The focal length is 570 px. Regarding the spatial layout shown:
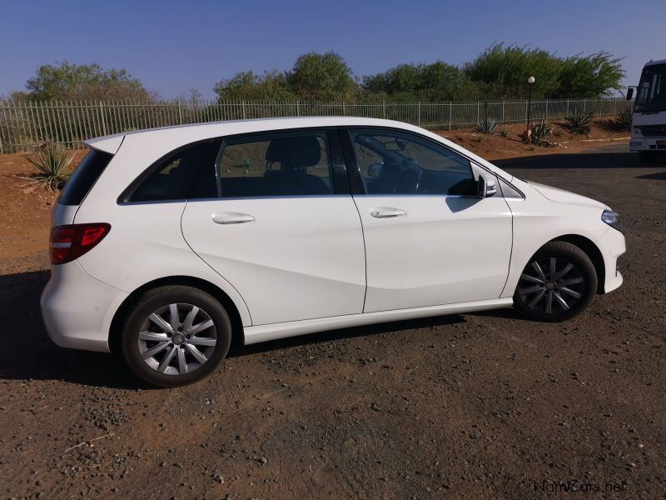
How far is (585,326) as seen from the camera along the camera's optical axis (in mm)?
4660

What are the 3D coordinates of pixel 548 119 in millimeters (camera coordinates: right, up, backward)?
(13977, 8462, -37000)

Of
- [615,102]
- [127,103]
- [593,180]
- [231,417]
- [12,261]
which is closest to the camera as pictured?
[231,417]

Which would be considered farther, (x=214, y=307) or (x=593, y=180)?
(x=593, y=180)

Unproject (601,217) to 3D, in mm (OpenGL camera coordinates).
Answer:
(2222, 265, -4715)

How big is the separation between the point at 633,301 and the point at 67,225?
4.76 m

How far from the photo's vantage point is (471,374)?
388cm

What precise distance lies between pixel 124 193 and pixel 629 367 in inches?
141

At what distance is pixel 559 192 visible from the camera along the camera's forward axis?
4.75 meters

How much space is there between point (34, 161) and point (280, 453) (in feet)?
45.4

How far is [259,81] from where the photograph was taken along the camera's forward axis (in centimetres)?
3772

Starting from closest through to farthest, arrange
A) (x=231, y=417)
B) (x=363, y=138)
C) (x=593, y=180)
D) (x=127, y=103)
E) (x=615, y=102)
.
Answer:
(x=231, y=417)
(x=363, y=138)
(x=593, y=180)
(x=127, y=103)
(x=615, y=102)

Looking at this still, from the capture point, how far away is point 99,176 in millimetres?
3703

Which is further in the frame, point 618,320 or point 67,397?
point 618,320

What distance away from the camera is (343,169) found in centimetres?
409

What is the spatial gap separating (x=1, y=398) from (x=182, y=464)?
61.8 inches

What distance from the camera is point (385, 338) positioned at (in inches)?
177

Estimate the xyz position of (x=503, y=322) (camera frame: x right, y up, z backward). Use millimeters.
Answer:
(1423, -609, -4762)

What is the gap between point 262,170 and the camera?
13.3 feet

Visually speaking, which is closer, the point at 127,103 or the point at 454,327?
the point at 454,327

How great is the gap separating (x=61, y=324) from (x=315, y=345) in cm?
180

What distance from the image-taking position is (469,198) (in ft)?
14.1

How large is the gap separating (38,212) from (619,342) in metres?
10.9
